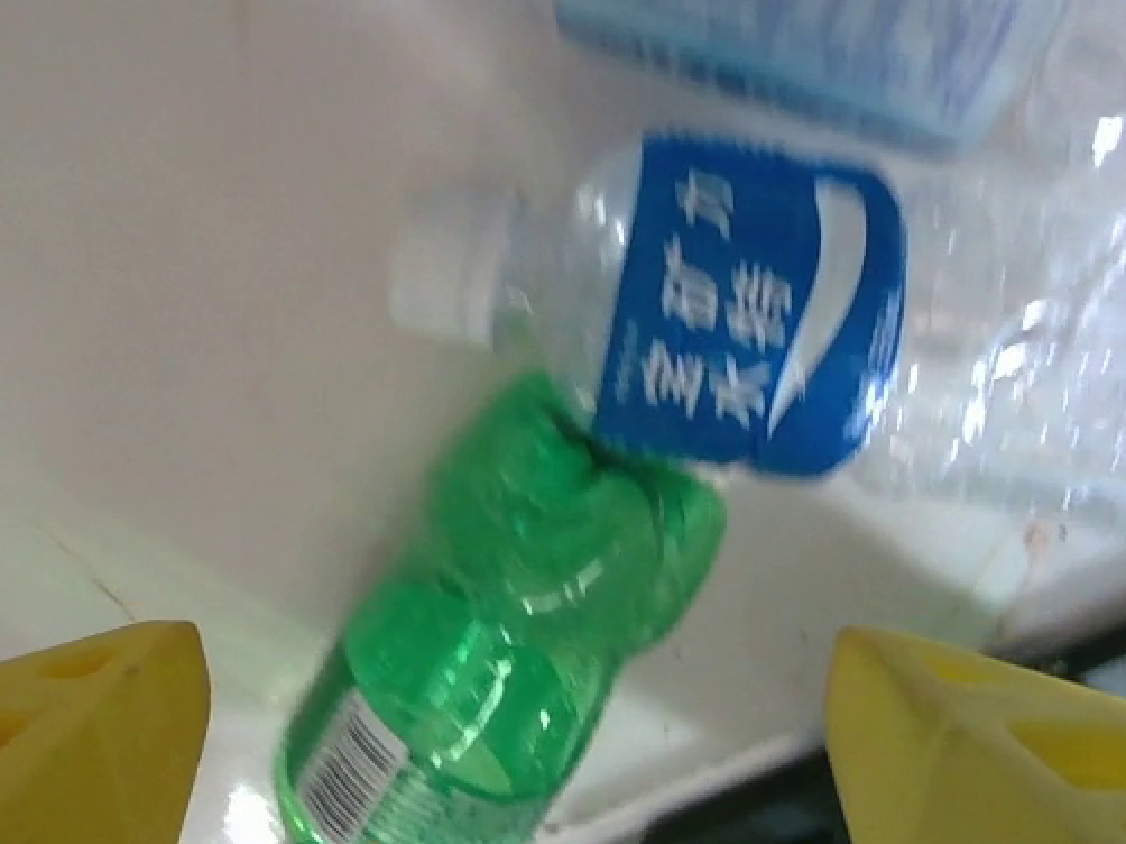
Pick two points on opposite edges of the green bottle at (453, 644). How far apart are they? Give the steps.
Physical size ≈ 5.4 cm
Endpoints: (374, 591), (588, 736)
Apparent size = √((588 − 374)² + (736 − 591)²) = 258 px
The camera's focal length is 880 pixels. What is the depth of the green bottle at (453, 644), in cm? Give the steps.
Depth = focal length × physical size / apparent size = 880 × 5.4 / 258 = 18.4 cm
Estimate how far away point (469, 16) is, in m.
0.196
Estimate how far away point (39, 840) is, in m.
0.063
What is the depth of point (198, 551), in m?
0.233
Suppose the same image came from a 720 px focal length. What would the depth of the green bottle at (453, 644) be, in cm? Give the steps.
Depth = focal length × physical size / apparent size = 720 × 5.4 / 258 = 15.1 cm
